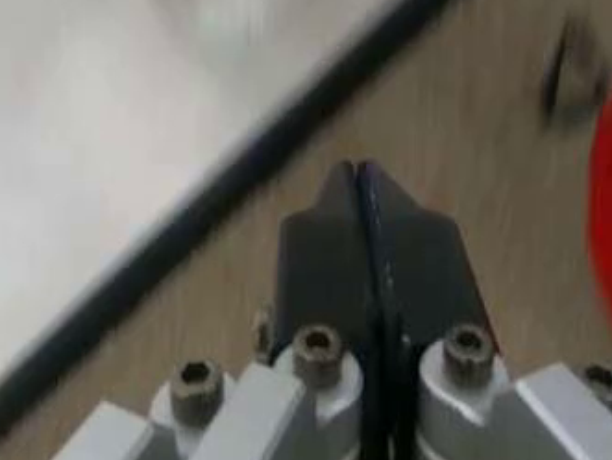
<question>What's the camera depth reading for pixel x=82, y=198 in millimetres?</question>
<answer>411</answer>
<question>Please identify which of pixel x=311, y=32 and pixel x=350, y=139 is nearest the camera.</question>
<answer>pixel x=311, y=32</answer>
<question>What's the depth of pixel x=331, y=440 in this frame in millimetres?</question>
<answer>87</answer>
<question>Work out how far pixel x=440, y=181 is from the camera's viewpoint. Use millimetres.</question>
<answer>496</answer>
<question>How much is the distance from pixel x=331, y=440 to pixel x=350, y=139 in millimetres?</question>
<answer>449</answer>
